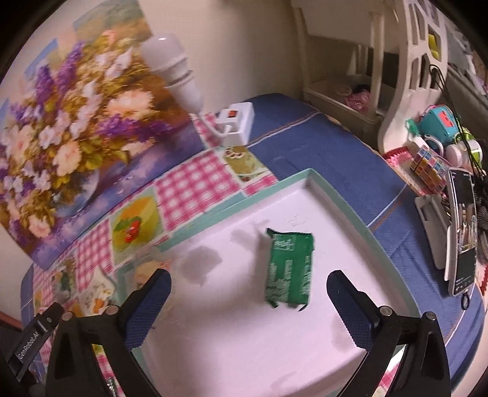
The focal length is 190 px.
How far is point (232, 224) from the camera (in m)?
0.23
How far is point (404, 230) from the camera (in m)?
0.18
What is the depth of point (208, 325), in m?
0.18
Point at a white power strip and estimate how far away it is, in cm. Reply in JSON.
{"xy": [237, 122], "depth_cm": 28.1}
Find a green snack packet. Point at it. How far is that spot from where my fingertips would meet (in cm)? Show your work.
Where the fingertips would meet: at (248, 266), depth ≈ 12.9 cm
Green snack packet: at (290, 269), depth ≈ 16.8 cm
Forward = object depth − fingertip depth = 16.8 − 12.9 = 3.9 cm
Right of the fingertips ≈ 4.0 cm
Down from the fingertips ≈ 1.5 cm
Straight-line distance = √(forward² + right² + down²) = √(3.9² + 4.0² + 1.5²) = 5.8 cm
